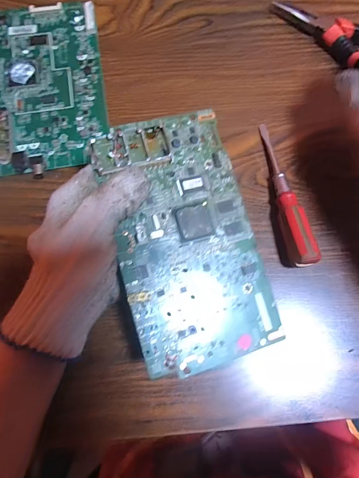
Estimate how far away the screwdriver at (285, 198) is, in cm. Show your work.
Opposite edges: (260, 125), (307, 266)
Real span across the view ≈ 13.2 cm
Span in the image = sqrt((307 - 260)^2 + (266 - 125)^2) = 149 px
Focal length ≈ 300 px
Distance = focal length * real span / span in the image = 300 * 13.2 / 149 = 26.6 cm
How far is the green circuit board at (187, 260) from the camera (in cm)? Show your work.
Opposite edges: (149, 121), (219, 367)
Real span across the view ≈ 18.7 cm
Span in the image = sqrt((219 - 149)^2 + (367 - 121)^2) = 256 px
Distance = focal length * real span / span in the image = 300 * 18.7 / 256 = 21.9 cm
